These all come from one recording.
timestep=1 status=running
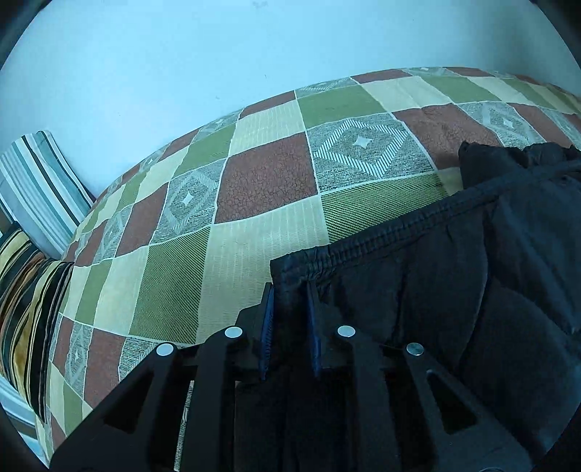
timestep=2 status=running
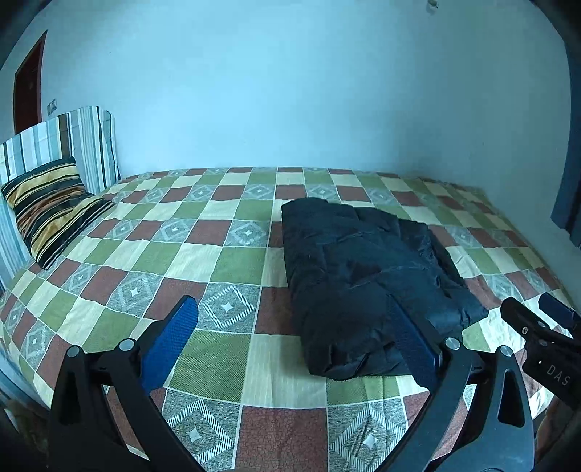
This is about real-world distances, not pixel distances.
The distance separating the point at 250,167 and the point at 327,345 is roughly 85.8 centimeters.
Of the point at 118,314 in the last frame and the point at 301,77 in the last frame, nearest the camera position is the point at 118,314 in the last frame.
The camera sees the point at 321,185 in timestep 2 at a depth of 75.0 centimeters.
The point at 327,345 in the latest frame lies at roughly 22.6 centimeters from the camera.
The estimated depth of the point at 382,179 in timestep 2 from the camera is 81.1 centimeters.
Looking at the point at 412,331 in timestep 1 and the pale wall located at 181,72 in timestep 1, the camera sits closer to the point at 412,331 in timestep 1.
